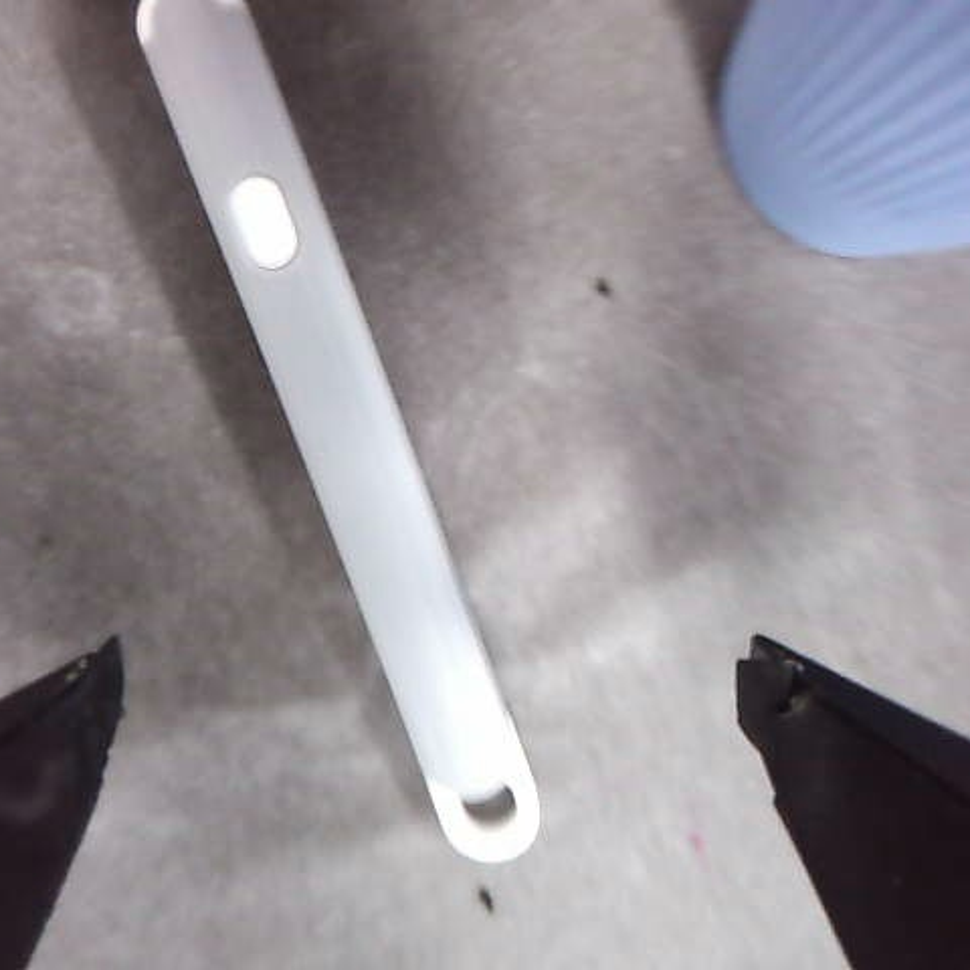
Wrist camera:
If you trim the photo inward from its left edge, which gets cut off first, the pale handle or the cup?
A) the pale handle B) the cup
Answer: A
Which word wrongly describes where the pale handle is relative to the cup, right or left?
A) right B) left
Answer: A
